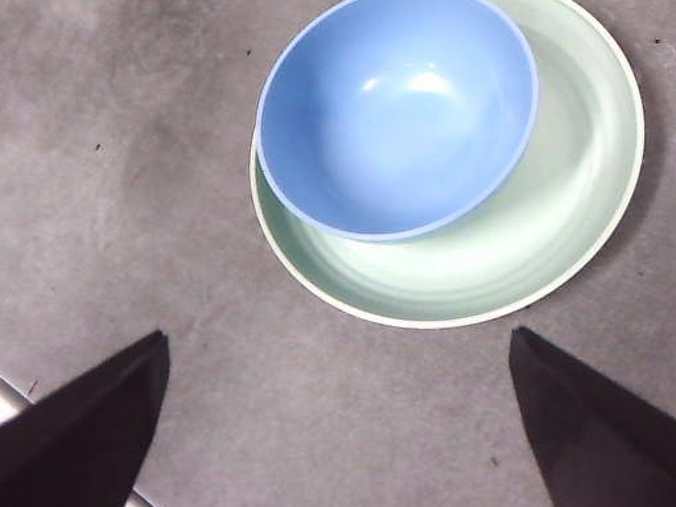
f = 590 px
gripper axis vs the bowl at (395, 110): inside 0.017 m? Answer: No
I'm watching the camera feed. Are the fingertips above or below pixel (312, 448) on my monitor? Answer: Above
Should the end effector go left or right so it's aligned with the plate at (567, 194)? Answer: right
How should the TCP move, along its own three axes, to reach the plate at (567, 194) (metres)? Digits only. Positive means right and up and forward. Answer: [0.11, -0.03, 0.17]
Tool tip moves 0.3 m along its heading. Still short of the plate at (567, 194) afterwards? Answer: No
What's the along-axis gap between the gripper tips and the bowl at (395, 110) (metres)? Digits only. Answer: 0.24
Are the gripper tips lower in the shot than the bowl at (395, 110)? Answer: Yes
